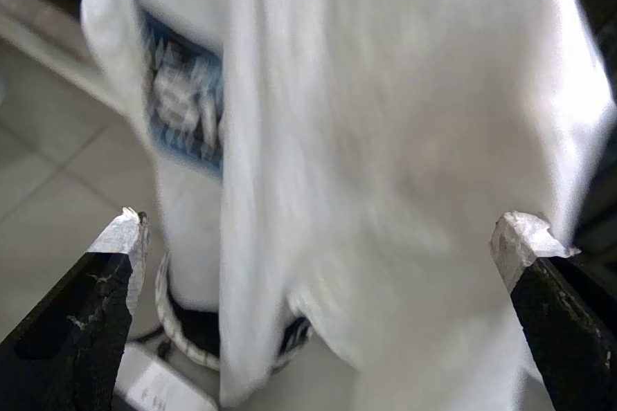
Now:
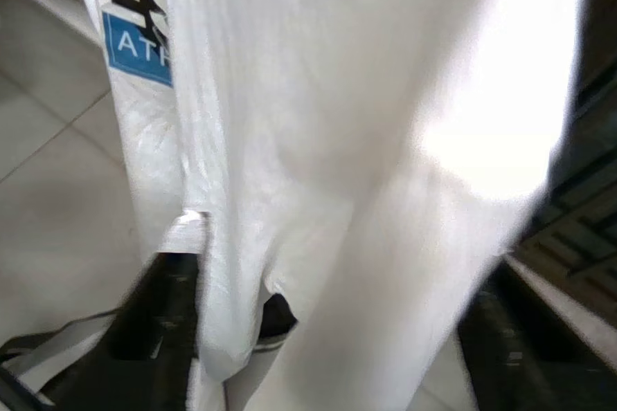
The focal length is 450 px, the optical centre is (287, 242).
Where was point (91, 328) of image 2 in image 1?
hidden
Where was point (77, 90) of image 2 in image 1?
[70, 134]
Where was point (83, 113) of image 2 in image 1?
[76, 156]
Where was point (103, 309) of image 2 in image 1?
hidden
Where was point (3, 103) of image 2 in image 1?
out of view
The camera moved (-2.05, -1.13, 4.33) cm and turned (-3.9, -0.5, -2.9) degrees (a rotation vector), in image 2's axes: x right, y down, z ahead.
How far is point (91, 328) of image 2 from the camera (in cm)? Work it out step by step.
Same point in image 1: hidden, so can't triangulate
Depth by eye: about 102.6 cm
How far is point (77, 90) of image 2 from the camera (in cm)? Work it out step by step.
Same point in image 1: (70, 134)
Lens distortion: small
Corrected for the turn = (70, 134) rotated by (3.9, 0.5, 2.9) degrees = (77, 91)
Parallax in y = 91 - 90 = 1 px, too small to triangulate
Depth by eye: about 135.8 cm
